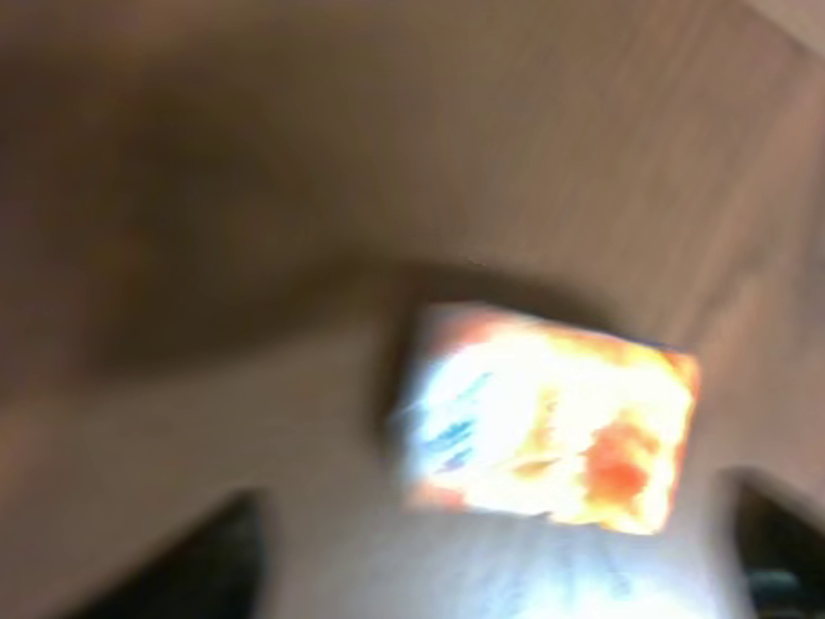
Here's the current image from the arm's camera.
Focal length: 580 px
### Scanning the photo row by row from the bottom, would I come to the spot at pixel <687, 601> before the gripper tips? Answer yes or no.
yes

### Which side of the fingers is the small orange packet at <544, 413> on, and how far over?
0.7 inches right

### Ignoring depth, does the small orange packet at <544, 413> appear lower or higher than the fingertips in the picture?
higher

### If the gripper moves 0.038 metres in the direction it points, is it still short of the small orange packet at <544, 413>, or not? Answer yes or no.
yes

